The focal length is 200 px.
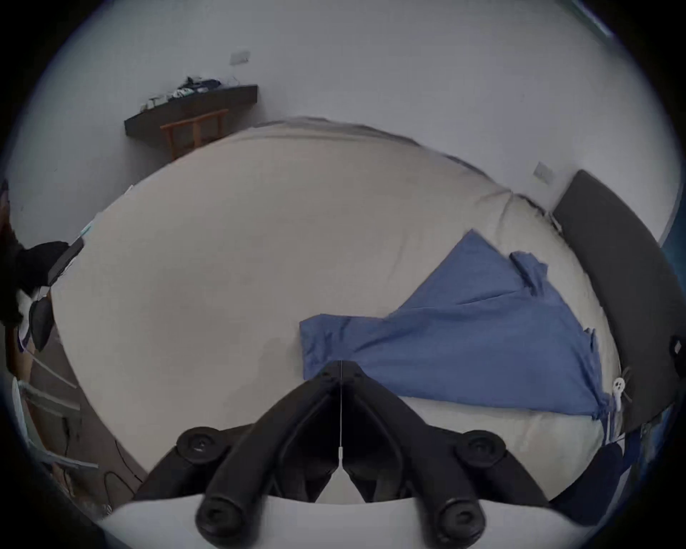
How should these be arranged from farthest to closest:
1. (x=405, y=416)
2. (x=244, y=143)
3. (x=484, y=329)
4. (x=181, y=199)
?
1. (x=244, y=143)
2. (x=181, y=199)
3. (x=484, y=329)
4. (x=405, y=416)

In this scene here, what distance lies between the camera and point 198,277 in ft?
0.756

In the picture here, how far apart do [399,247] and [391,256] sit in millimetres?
31

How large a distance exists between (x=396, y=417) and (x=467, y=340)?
23.1 cm

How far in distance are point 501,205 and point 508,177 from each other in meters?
0.605

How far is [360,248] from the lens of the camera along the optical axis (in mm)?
313

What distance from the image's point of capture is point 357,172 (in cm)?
51.2

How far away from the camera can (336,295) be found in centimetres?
25.1

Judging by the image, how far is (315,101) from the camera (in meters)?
0.950

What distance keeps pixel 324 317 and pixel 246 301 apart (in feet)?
0.314

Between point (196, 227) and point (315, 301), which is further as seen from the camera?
point (196, 227)

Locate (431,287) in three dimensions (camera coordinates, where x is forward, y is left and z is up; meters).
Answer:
(0.284, -0.132, -0.019)

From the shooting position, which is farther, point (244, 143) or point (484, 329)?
point (244, 143)

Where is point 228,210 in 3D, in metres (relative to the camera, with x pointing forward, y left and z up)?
(0.326, 0.212, 0.119)

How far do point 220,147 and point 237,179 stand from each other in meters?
0.331

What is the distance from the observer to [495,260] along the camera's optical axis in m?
0.370

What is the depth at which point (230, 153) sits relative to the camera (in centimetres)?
51.0

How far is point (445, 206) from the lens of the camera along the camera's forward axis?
1.572 ft

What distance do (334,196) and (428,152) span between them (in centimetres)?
85.7

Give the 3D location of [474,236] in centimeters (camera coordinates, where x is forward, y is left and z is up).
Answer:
(40.9, -30.8, 9.1)

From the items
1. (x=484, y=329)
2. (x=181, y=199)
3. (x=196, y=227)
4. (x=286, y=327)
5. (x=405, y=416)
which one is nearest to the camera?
(x=405, y=416)

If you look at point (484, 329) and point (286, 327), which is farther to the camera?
point (484, 329)

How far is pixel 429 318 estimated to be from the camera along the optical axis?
248mm
